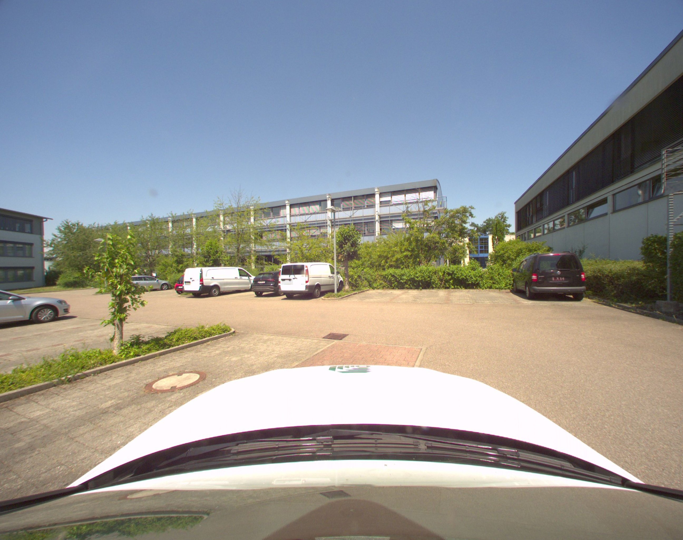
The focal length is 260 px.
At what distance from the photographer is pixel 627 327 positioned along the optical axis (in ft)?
18.9

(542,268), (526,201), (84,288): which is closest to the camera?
(542,268)

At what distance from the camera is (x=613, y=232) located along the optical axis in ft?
43.6

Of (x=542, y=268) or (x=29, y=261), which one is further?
(x=29, y=261)

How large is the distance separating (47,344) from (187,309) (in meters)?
5.23

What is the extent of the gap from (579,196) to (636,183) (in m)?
6.40

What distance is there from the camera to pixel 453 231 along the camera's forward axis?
59.1ft

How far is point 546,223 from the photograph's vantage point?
23850mm

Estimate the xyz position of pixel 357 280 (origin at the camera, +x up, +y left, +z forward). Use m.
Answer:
(-0.85, -0.77, 17.54)

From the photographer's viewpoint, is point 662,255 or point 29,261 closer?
point 662,255

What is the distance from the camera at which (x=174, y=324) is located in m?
8.35

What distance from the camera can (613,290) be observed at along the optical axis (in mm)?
8651

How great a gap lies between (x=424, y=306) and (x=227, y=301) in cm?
1017

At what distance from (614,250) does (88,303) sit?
30365 millimetres

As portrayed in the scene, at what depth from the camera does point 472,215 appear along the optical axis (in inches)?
676

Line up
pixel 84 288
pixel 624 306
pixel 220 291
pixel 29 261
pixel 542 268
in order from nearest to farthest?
pixel 624 306 → pixel 542 268 → pixel 220 291 → pixel 84 288 → pixel 29 261

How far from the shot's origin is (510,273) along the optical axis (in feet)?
46.9

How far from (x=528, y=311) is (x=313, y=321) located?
6551mm

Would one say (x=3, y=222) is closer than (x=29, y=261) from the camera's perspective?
Yes

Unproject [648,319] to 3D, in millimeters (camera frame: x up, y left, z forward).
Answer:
(-1249, -7481, 6315)

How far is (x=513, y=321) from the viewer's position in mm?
6690

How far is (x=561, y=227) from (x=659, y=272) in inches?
594

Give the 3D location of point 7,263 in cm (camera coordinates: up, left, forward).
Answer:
(59, 4220, 3184)
